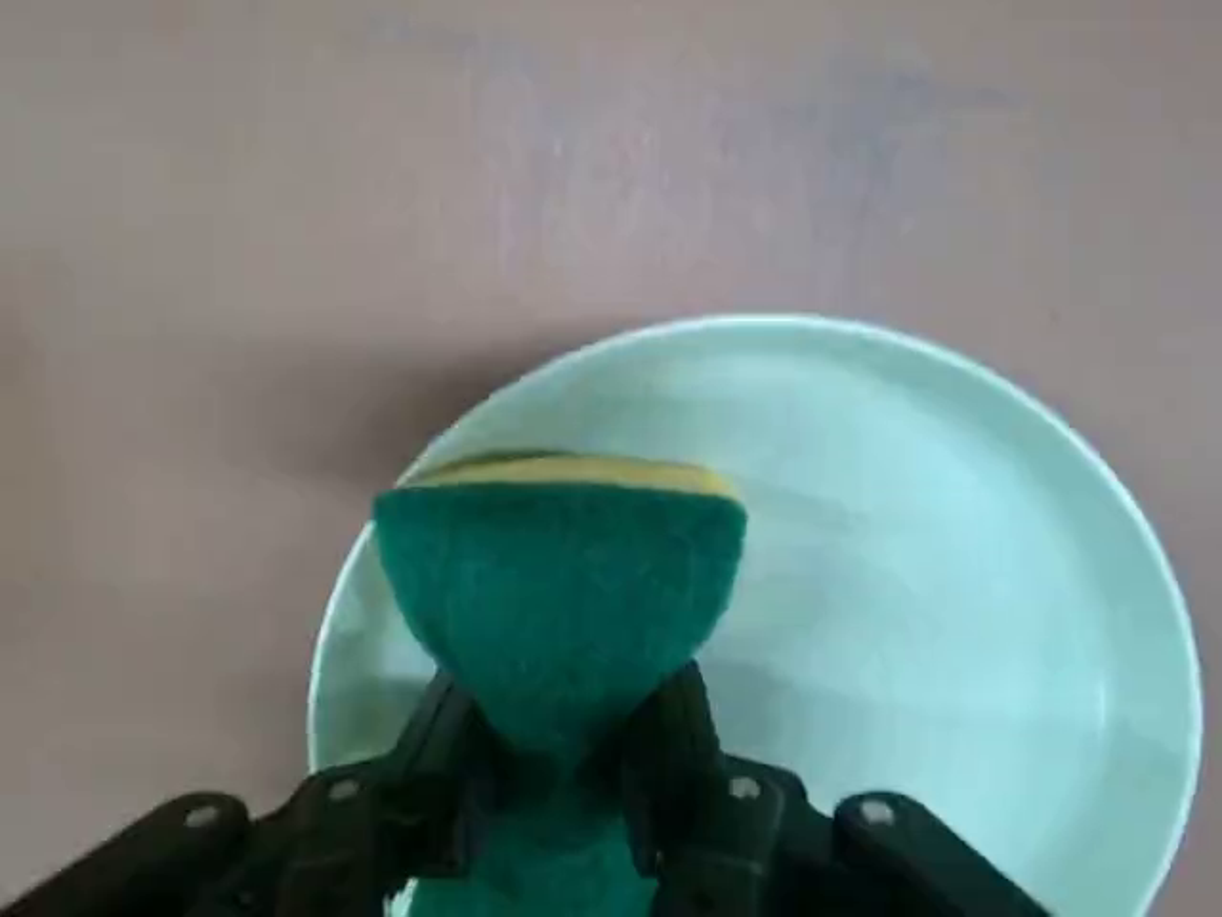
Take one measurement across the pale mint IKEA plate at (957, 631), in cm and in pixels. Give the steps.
Physical size: about 15.4 cm
Opposite edges: (617, 338), (1179, 836)
Size in the image = sqrt((1179 - 617)^2 + (836 - 338)^2) = 751 px
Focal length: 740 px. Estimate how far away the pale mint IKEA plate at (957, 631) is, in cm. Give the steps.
Distance from the camera = focal length * physical size / size in the image = 740 * 15.4 / 751 = 15.2 cm
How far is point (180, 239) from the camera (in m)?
0.155
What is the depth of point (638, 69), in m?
0.146
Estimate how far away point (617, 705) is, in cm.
11.8
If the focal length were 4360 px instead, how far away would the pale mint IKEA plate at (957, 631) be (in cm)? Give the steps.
Distance from the camera = focal length * physical size / size in the image = 4360 * 15.4 / 751 = 89.4 cm
